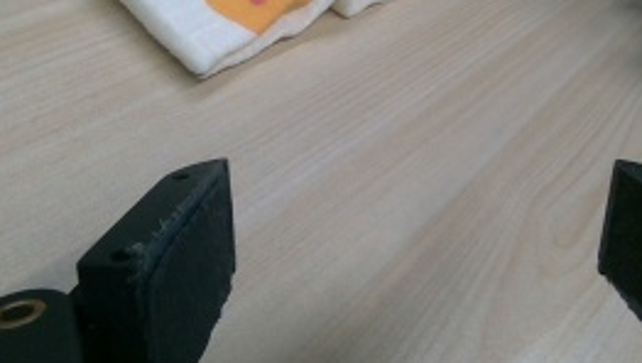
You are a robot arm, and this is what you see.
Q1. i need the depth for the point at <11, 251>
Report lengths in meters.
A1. Around 0.124 meters

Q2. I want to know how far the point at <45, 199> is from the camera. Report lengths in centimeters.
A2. Around 13.2 centimeters

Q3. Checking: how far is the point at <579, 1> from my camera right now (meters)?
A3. Around 0.264 meters

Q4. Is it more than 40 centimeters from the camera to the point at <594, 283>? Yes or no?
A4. No

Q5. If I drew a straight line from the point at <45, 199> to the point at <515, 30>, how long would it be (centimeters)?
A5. Around 19.6 centimeters

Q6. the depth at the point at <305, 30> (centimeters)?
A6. Around 19.0 centimeters

